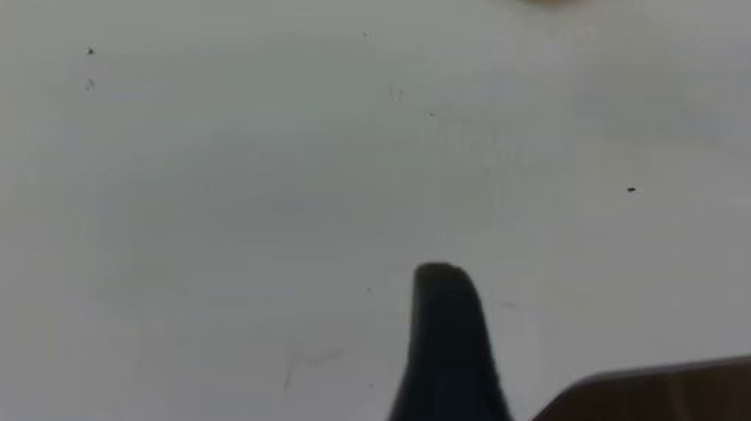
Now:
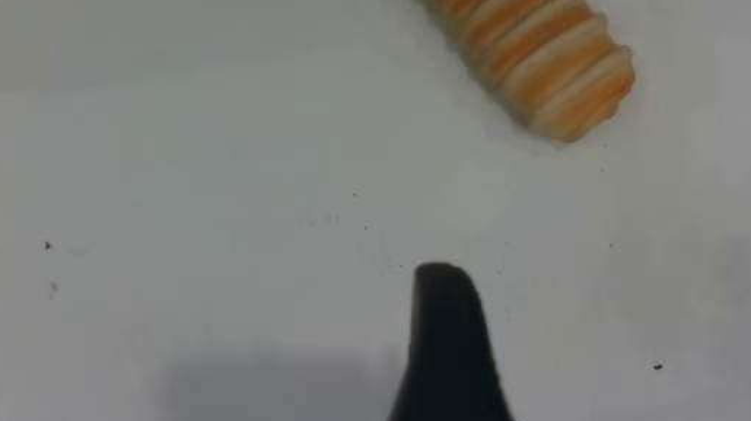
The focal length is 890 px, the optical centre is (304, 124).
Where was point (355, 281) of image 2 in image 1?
[360, 103]
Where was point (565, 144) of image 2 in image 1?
[555, 7]
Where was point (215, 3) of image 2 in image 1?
out of view
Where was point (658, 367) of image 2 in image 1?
[630, 190]
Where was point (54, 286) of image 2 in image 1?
[95, 86]
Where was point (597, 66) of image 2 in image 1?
out of view
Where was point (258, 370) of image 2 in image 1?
[267, 165]
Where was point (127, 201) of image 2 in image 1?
[166, 27]
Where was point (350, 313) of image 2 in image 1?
[354, 127]
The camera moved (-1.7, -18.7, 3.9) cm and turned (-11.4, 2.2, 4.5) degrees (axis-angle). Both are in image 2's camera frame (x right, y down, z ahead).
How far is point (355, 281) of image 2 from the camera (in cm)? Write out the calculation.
Same point in image 1: (360, 103)
Lens distortion: small
With the camera's turn undone = (360, 103) rotated by (11.4, -2.2, -4.5) degrees = (318, -80)
Parallax in y = -80 - 281 = -361 px
Pixels from centre = -80 - 124 = -204 px
Depth = (focal length * move down - pixels from centre * move ahead) / parallax = (890 * (-18.7) - (-204) * 3.9) / (-361) = (-16643 - (-795.6)) / (-361) = -15847.4 / (-361) = 43.9 cm
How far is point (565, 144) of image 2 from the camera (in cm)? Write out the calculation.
Same point in image 1: (555, 7)
Lens distortion: small
With the camera's turn undone = (555, 7) rotated by (11.4, -2.2, -4.5) degrees = (512, -197)
Parallax in y = -197 - 144 = -341 px
Pixels from centre = -197 - 124 = -321 px
Depth = (focal length * move down - pixels from centre * move ahead) / parallax = (890 * (-18.7) - (-321) * 3.9) / (-341) = (-16643 - (-1251.9)) / (-341) = -15391.1 / (-341) = 45.1 cm
